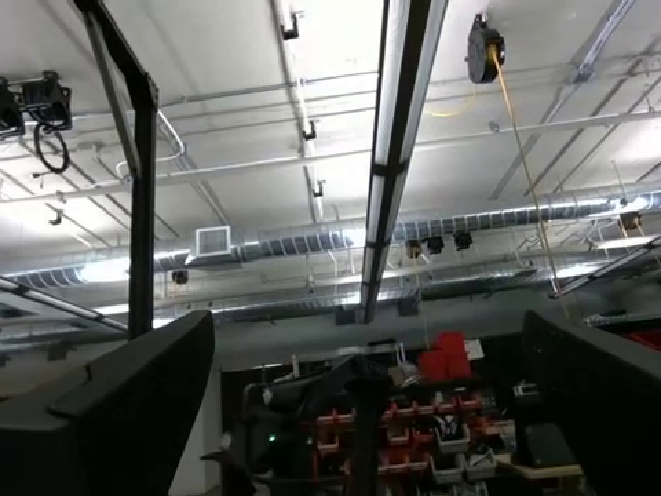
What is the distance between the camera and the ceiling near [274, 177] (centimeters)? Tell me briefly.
Measured from the camera, the ceiling near [274, 177] is 334.3 cm away.
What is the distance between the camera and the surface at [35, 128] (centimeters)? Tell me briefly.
Measured from the camera, the surface at [35, 128] is 233.4 cm away.
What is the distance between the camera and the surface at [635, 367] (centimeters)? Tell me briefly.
Measured from the camera, the surface at [635, 367] is 7.3 cm away.
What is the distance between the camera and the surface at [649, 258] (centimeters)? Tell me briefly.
Measured from the camera, the surface at [649, 258] is 481.1 cm away.
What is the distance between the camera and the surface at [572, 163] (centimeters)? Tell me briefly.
Measured from the camera, the surface at [572, 163] is 364.0 cm away.
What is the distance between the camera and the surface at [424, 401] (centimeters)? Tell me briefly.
Measured from the camera, the surface at [424, 401] is 248.7 cm away.
